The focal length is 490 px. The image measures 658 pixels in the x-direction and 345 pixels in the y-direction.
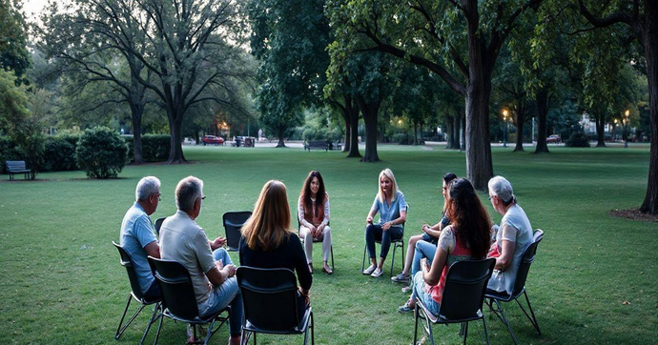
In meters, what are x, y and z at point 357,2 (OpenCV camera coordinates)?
(0.86, -5.20, 14.98)

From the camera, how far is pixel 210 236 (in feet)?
30.8

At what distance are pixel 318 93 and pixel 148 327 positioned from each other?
28.0 metres

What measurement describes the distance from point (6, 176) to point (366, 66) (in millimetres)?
19303

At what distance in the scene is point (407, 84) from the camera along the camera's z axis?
101 feet

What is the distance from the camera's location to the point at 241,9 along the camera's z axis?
33781 mm

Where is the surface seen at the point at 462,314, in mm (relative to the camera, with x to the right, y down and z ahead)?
(1092, 1162, 3994)

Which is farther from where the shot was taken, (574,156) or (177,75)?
(574,156)

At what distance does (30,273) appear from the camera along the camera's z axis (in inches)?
275

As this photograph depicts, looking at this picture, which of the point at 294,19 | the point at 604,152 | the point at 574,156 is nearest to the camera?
the point at 294,19

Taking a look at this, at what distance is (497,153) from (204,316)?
1622 inches

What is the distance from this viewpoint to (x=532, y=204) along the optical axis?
13.7 meters

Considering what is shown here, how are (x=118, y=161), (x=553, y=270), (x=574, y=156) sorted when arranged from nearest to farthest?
1. (x=553, y=270)
2. (x=118, y=161)
3. (x=574, y=156)

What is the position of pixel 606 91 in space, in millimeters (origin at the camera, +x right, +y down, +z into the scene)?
(8266, -2425, 14578)

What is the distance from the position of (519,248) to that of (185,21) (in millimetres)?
33343

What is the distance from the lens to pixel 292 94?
98.7 feet

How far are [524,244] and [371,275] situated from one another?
2685 millimetres

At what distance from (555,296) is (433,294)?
8.29 ft

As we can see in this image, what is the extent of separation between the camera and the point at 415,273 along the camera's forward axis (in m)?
5.47

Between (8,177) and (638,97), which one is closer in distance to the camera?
(8,177)

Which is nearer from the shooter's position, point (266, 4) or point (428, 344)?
point (428, 344)

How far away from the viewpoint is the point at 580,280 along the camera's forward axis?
6.59 metres

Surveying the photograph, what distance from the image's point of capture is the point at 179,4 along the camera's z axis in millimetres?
35062
